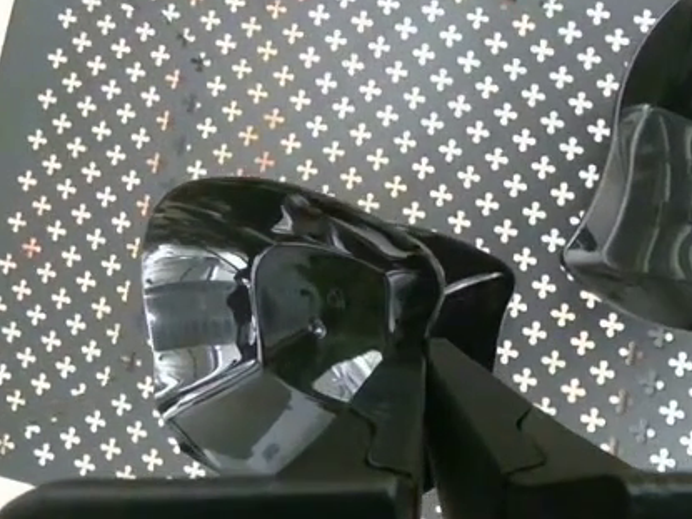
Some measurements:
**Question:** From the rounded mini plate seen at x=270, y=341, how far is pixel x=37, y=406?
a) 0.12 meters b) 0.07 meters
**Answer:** a)

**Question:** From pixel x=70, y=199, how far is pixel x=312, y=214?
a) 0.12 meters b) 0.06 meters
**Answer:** a)

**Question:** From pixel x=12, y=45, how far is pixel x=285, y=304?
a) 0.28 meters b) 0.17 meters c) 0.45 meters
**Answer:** b)

